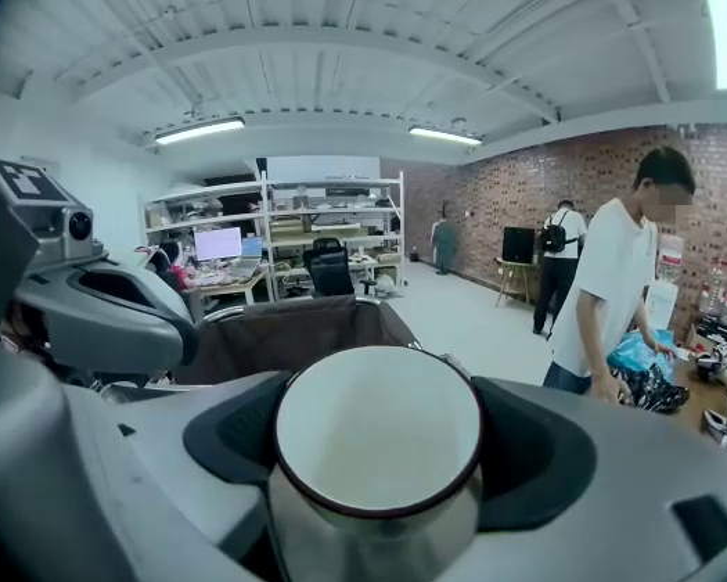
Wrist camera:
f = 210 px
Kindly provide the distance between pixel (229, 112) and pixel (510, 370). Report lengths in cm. 454.2 cm.
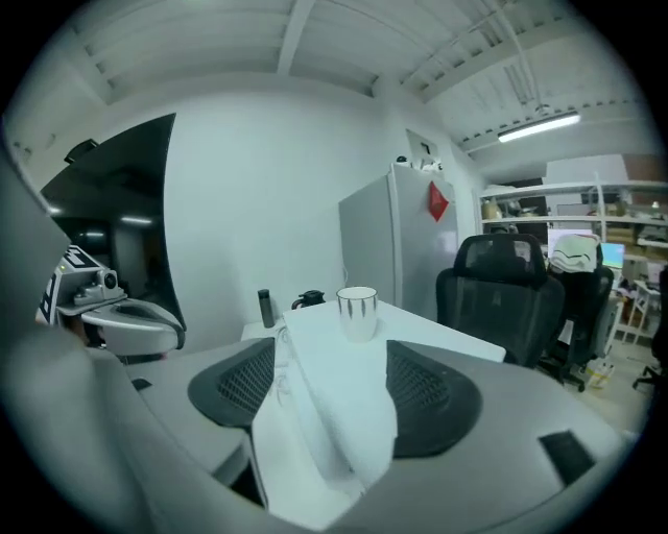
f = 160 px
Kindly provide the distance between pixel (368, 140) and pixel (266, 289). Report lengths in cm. 141.8 cm.
